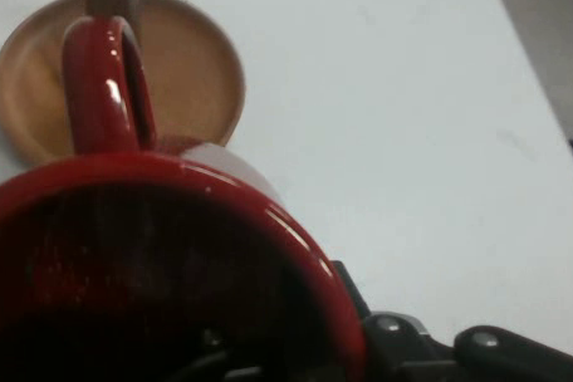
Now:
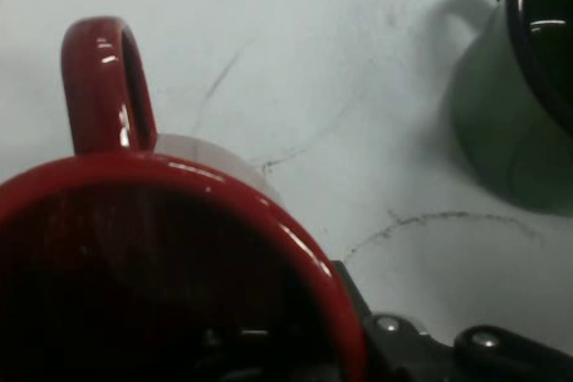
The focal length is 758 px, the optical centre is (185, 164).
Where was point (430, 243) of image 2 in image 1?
out of view
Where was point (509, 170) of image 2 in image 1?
out of view
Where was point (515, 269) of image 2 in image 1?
out of view
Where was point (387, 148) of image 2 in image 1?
out of view
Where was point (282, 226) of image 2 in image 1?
moved
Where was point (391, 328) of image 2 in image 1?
on the gripper
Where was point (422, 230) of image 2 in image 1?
out of view
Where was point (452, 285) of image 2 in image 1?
out of view
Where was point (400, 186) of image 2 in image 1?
out of view
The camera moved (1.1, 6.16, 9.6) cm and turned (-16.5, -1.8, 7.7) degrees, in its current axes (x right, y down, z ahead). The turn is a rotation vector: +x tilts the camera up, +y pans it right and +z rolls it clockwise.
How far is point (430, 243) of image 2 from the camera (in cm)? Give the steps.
In image 1: out of view, so can't triangulate
Depth by eye ≈ 26.4 cm
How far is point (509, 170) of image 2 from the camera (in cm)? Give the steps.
In image 1: out of view, so can't triangulate
Depth by eye ≈ 24.9 cm
